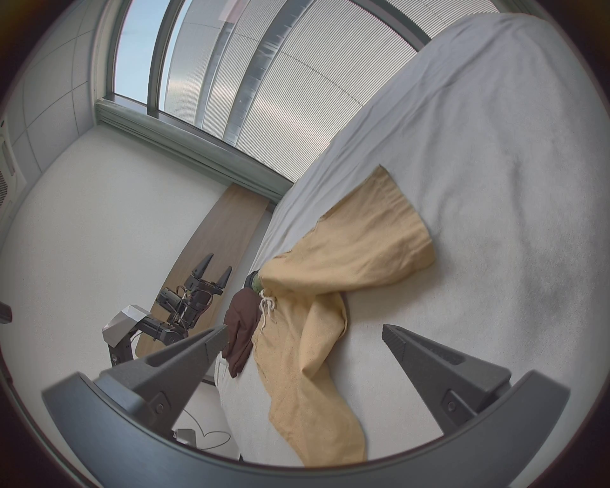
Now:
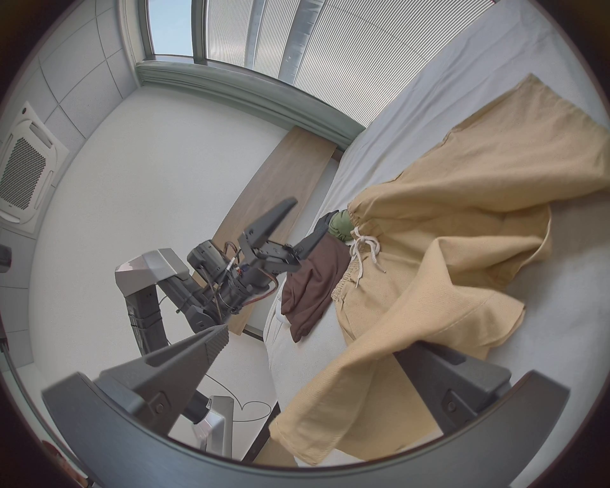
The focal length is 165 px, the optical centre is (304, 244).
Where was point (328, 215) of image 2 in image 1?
[253, 273]
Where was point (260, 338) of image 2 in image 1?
[212, 383]
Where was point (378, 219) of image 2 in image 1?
[270, 287]
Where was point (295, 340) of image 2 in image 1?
[233, 376]
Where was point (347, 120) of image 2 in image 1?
[278, 178]
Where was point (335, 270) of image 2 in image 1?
[255, 321]
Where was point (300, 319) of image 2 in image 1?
[234, 359]
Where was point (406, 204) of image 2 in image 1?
[275, 284]
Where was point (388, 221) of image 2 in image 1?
[274, 290]
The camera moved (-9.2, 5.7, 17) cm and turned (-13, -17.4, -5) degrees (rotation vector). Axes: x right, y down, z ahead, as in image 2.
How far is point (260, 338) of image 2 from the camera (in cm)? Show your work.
Same point in image 1: (212, 383)
Lens distortion: too large to triangulate
Depth ≈ 80.9 cm
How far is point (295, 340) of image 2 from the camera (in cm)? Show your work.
Same point in image 1: (233, 376)
Lens distortion: too large to triangulate
Depth ≈ 37.6 cm
